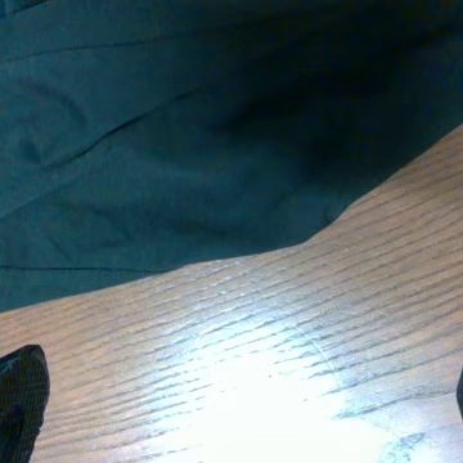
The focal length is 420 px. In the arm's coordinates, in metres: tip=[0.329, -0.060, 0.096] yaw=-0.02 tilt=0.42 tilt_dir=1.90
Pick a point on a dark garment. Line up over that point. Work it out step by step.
Dark garment: at (109, 142)
Going straight down, the gripper lands at: (288, 294)
Gap right in the picture ≈ -0.087 m
Gap up in the picture ≈ 0.073 m
Picture right, in the arm's axes = (cos(yaw), sin(yaw)) = (cos(-0.02), sin(-0.02)) = (1.000, -0.020)
Picture up, in the arm's axes = (-sin(yaw), cos(yaw)) = (0.020, 1.000)
Move = gap right × picture right + gap up × picture up = -0.087 × (1.000, -0.020) + 0.073 × (0.020, 1.000) = (-0.086, 0.075) m
Goal = tip + move = (0.329, -0.060) + (-0.086, 0.075) = (0.243, 0.015) m
Length of the move = √((-0.086)² + 0.075²) = 0.114 m
Already lined up (within 0.02 m)? 0.114 ≥ 0.02, so no
